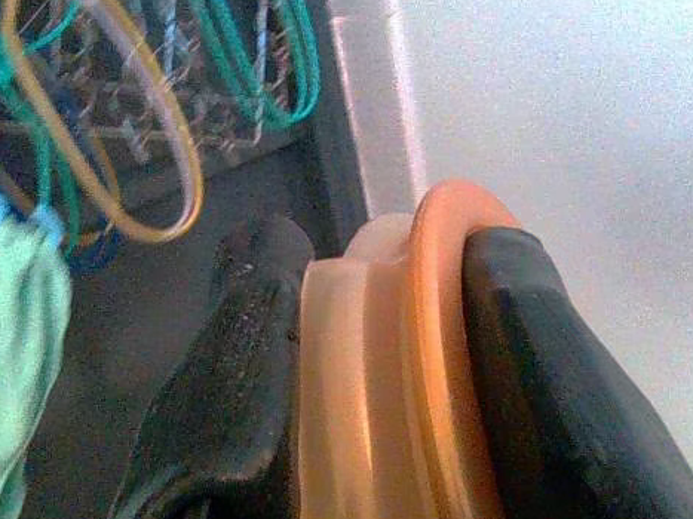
- Identify the one closer to the camera: the spot at pixel (215, 395) or the spot at pixel (450, 278). Answer in a sentence.
- That's the spot at pixel (215, 395).
- distance from camera to the spot at pixel (429, 126)? Answer in a sentence.
- The depth is 615 millimeters.
- Please tell me the depth of the spot at pixel (238, 70) as seen from the camera. Answer in a sentence.
- It's 505 millimeters away.
- Distance of the spot at pixel (487, 369) from the lens? Answer in a sentence.
- I'd say 68 millimeters.
- Depth of the spot at pixel (255, 334) from the viewer? Tell me briefly.
- Around 67 millimeters.
- What's the spatial distance between the spot at pixel (215, 395) and the spot at pixel (499, 332)? Answer in a sentence.
- It's about 31 millimeters.
